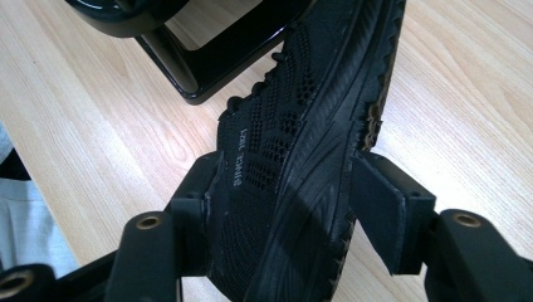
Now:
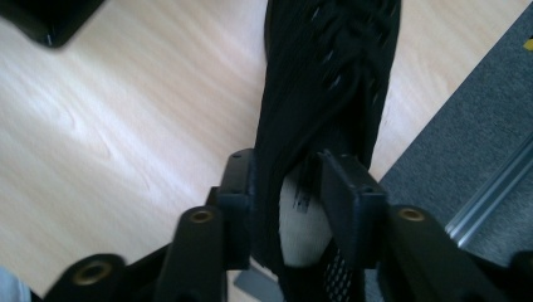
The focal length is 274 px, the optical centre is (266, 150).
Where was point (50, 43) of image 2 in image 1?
[196, 97]
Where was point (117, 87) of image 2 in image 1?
hidden
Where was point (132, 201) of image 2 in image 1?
hidden
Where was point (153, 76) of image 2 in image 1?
hidden
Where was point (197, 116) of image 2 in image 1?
hidden
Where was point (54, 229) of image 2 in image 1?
hidden
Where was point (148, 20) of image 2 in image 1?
hidden
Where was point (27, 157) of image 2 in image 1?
[148, 194]
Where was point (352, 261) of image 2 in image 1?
on the gripper
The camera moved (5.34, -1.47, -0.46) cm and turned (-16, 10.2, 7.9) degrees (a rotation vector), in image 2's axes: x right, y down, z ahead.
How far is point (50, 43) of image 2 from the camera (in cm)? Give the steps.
Same point in image 1: (196, 97)
Lens distortion: small
With the camera's turn undone = (196, 97) rotated by (16, -10.2, -7.9) degrees = (117, 20)
Parallax in x = 117 − 50 = 67 px
Pixels from centre = 117 − 266 = -149 px
Depth = (focal length × move right − pixels from centre × move ahead) / parallax = (274 × 5.34 − (-149) × (-0.46)) / 67 = (1463.16 − 68.54) / 67 = 1394.62 / 67 = 20.8 cm
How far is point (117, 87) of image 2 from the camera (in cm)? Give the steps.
Same point in image 1: hidden, so can't triangulate
Depth by eye ≈ 21.7 cm
